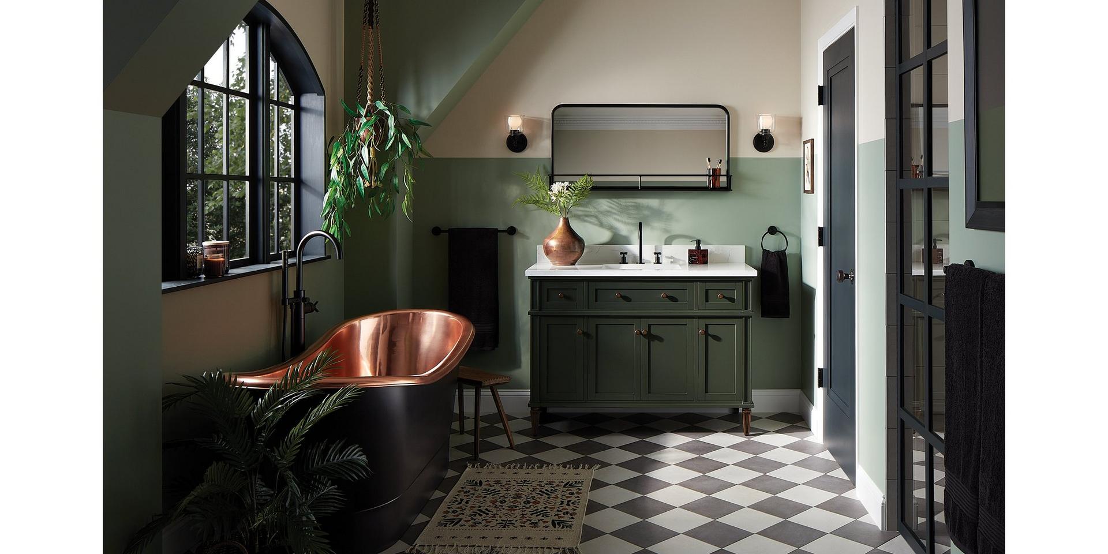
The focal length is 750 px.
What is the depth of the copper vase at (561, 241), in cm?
440.6
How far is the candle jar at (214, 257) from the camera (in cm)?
279.1
